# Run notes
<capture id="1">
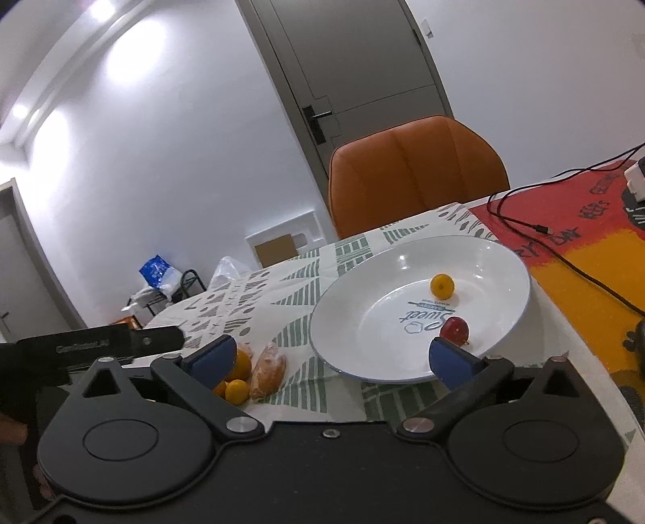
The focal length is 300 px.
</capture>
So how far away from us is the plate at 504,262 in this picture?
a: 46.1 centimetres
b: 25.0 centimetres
b
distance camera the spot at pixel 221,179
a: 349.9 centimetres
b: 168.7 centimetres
b
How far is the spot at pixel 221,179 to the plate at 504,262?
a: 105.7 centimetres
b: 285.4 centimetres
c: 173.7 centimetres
c
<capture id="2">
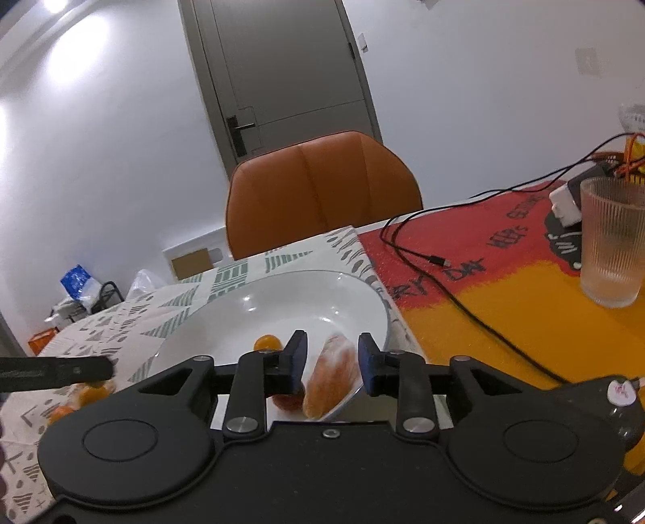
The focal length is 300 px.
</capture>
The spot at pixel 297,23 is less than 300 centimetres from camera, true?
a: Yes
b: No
a
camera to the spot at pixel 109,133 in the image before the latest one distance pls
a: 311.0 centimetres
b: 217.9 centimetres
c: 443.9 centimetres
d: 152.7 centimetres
d
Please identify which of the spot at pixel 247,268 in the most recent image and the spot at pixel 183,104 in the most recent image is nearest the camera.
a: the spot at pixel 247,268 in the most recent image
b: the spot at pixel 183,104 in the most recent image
a
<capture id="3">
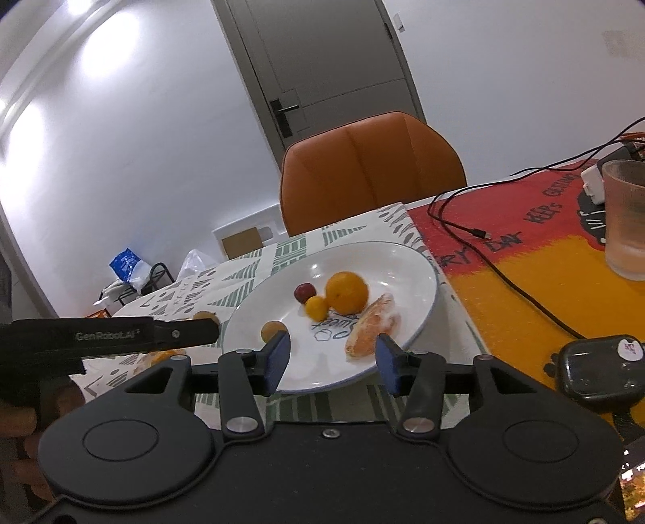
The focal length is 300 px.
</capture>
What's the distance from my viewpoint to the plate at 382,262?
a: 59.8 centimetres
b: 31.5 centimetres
b
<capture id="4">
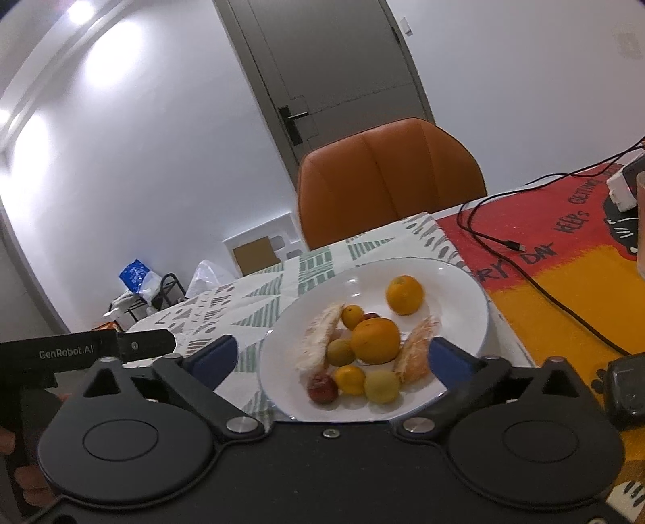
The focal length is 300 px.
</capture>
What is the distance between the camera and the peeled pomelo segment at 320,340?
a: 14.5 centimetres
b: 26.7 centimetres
b
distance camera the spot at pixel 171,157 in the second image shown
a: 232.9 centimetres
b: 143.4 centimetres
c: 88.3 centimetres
b
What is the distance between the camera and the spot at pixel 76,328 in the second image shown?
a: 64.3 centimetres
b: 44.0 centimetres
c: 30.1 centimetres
b
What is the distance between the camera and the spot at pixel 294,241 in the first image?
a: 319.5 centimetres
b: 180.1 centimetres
b
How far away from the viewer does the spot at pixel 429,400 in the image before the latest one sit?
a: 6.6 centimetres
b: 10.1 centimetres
a
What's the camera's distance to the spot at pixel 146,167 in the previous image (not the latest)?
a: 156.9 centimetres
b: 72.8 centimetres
a
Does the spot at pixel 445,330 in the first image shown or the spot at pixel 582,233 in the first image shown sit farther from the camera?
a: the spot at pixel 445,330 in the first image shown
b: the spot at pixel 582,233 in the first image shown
b
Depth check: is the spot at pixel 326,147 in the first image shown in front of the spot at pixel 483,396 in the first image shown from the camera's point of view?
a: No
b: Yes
a
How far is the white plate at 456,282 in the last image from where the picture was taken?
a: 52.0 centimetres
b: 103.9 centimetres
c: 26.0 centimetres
c
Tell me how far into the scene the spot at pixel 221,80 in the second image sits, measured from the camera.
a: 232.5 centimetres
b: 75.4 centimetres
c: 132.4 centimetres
c
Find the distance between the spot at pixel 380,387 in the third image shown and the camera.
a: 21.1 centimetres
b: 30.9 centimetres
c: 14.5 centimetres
a
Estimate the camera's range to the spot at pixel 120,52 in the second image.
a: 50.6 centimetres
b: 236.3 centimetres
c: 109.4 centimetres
c
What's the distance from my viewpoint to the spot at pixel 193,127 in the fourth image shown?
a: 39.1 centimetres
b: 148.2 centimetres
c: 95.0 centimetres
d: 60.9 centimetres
b
